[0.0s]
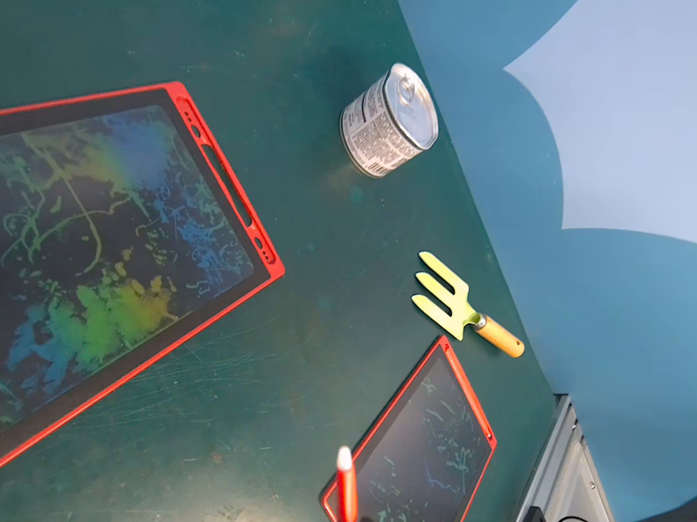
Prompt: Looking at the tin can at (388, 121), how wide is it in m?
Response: approx. 0.092 m

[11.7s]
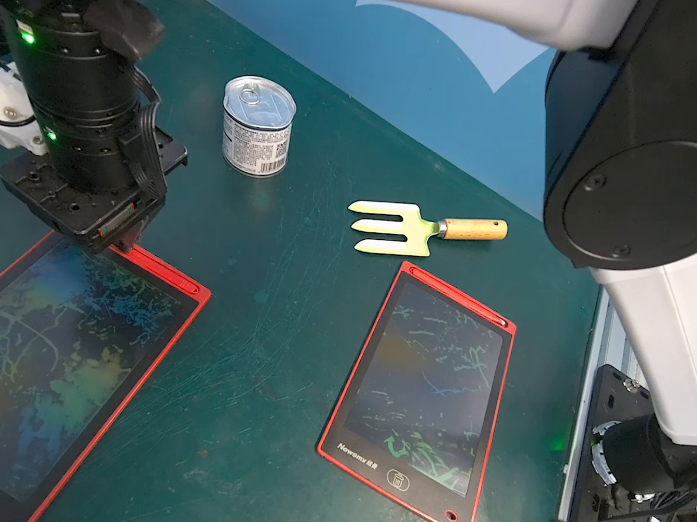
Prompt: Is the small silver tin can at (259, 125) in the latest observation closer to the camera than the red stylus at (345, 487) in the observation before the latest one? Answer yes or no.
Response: no

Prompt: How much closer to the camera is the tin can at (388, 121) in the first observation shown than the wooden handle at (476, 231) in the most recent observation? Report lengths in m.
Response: 0.125 m

